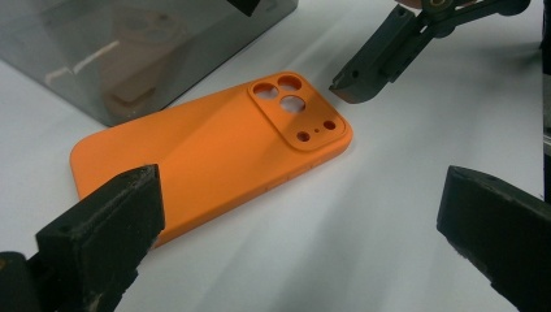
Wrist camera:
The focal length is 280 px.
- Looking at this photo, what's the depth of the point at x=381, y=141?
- 0.195 metres
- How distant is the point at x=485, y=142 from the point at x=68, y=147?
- 0.279 metres
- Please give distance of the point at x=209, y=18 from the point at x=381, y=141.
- 0.142 metres
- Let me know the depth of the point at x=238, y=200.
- 0.148 metres
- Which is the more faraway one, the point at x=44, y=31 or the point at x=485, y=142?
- The point at x=485, y=142
